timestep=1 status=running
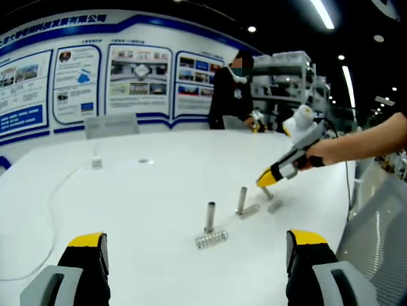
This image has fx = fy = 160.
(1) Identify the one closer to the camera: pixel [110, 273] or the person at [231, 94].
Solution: pixel [110, 273]
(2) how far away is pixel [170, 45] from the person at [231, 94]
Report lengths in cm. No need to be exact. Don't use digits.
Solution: one hundred forty centimetres
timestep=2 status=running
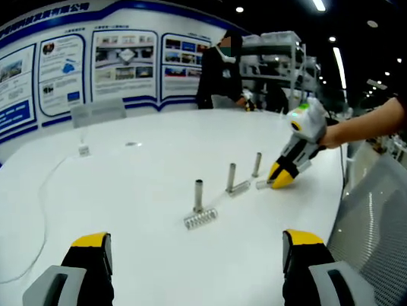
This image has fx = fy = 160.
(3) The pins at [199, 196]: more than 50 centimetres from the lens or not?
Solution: no
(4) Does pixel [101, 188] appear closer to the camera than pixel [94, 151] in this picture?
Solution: yes
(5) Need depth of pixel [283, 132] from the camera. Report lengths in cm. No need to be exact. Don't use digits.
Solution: seventy-nine centimetres
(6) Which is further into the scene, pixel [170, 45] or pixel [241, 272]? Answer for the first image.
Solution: pixel [170, 45]
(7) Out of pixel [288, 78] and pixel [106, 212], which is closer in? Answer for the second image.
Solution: pixel [106, 212]
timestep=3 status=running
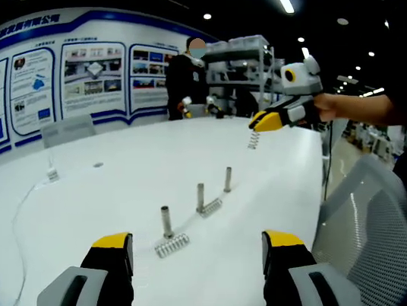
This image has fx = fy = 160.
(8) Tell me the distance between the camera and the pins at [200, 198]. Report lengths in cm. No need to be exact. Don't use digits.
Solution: twenty-eight centimetres
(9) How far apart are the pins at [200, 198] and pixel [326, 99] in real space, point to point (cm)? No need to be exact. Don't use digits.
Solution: thirty-one centimetres
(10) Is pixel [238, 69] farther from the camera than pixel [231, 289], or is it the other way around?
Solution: pixel [238, 69]
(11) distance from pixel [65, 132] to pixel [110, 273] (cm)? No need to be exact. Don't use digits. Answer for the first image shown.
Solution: two hundred twenty-one centimetres
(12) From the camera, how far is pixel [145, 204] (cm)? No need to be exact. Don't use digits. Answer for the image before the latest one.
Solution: twenty-six centimetres
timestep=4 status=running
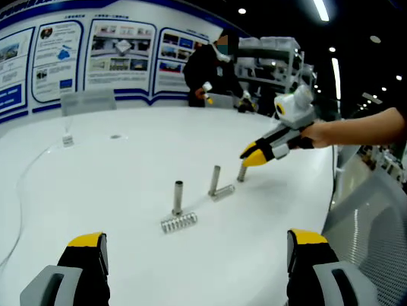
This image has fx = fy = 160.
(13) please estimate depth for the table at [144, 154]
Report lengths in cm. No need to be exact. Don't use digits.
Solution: forty-one centimetres
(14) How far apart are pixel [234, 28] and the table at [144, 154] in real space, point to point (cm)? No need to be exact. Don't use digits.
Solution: three hundred sixty centimetres
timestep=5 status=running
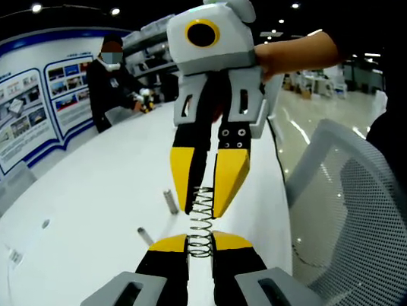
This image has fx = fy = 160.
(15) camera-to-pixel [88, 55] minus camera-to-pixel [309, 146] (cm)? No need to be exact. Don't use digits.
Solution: one hundred fifty centimetres
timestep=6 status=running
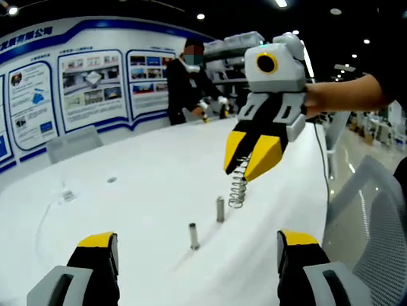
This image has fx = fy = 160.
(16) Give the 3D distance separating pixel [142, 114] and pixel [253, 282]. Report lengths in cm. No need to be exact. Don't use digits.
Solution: two hundred fifty-one centimetres
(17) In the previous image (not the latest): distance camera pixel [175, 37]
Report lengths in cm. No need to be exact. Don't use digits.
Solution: eleven centimetres
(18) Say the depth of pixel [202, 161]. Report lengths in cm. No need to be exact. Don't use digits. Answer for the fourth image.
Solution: forty-two centimetres
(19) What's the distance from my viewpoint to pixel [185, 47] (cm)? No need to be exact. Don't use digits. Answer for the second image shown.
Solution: two hundred twenty-one centimetres
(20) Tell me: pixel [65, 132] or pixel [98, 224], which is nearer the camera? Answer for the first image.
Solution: pixel [98, 224]
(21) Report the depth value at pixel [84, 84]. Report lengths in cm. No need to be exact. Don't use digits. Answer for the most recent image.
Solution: one hundred fifty centimetres
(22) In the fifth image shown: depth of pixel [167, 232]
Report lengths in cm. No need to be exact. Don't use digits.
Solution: twenty-six centimetres
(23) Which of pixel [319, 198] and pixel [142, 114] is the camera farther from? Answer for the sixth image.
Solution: pixel [142, 114]
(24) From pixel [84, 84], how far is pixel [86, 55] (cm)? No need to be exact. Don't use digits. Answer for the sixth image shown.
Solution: forty-two centimetres
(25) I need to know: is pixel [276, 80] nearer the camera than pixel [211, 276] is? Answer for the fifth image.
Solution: no
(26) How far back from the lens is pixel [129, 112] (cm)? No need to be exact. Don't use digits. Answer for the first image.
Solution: two hundred centimetres
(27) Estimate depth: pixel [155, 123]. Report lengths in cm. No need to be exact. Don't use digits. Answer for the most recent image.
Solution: two hundred fifty-five centimetres
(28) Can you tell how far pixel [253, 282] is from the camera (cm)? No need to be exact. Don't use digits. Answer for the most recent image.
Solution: seventeen centimetres
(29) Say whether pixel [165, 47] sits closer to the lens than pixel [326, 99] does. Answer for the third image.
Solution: no
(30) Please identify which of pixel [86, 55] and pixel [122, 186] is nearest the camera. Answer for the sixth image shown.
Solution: pixel [122, 186]
